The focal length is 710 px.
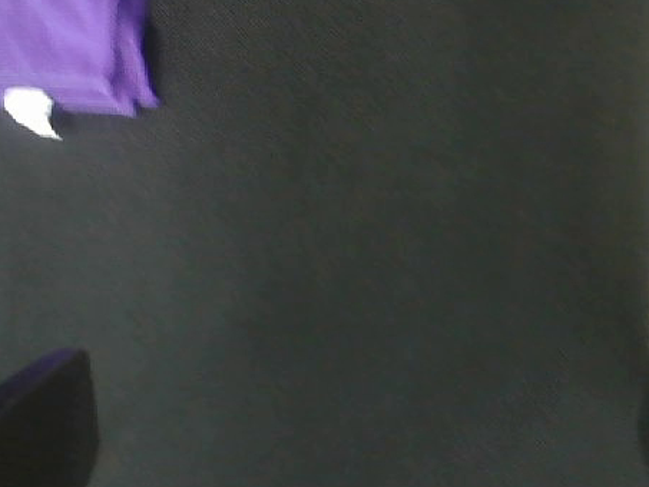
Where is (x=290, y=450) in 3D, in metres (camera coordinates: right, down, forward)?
(-0.016, 0.100, 0.356)

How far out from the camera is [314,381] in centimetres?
35.2

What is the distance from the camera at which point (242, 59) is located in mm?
358

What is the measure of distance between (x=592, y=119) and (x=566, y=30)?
0.041 m

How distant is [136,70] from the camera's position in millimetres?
370

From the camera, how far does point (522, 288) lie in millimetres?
319

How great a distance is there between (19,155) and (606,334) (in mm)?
314

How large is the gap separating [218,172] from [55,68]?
0.102 m

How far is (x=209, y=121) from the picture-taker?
1.195ft

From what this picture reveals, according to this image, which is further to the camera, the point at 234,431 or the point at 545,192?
the point at 234,431

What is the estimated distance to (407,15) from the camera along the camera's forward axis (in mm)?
332

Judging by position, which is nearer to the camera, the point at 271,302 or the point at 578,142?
the point at 578,142

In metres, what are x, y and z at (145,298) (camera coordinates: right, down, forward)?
(-0.092, 0.028, 0.379)

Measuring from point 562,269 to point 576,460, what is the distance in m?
0.083

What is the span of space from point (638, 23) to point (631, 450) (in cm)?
18.3

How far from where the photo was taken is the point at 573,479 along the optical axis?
0.315m

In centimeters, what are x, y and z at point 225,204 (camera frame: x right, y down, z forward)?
(-5.0, -2.0, 36.3)

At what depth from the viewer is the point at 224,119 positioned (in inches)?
14.24

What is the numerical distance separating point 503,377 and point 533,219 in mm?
72

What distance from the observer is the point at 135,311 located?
0.381 meters
